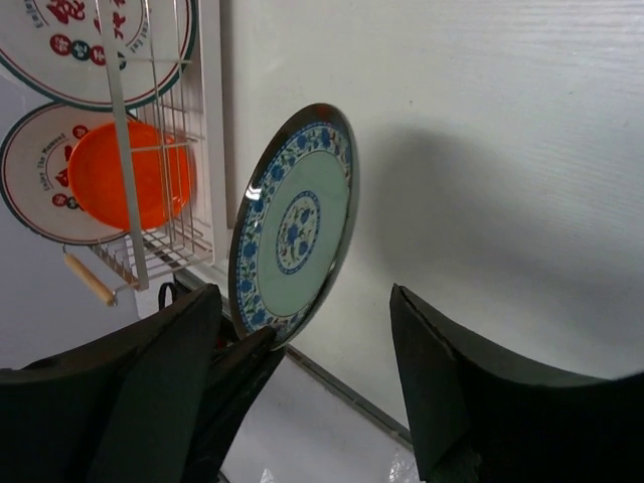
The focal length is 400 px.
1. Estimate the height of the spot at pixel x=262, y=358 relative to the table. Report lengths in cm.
Its height is 20.6 cm.
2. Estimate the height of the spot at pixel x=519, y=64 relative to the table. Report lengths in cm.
It's 0.0 cm up.
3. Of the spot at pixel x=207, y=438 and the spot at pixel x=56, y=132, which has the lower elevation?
It's the spot at pixel x=56, y=132.
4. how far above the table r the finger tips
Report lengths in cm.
I'd estimate 21.8 cm.
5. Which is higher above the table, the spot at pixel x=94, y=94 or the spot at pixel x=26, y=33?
The spot at pixel x=26, y=33 is higher.
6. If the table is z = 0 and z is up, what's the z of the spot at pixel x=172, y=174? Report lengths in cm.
Its height is 5.0 cm.
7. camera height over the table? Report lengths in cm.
It's 31.2 cm up.
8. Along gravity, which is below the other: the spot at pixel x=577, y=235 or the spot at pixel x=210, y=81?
It's the spot at pixel x=577, y=235.
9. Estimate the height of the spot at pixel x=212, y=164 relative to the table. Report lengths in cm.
It's 3.0 cm up.
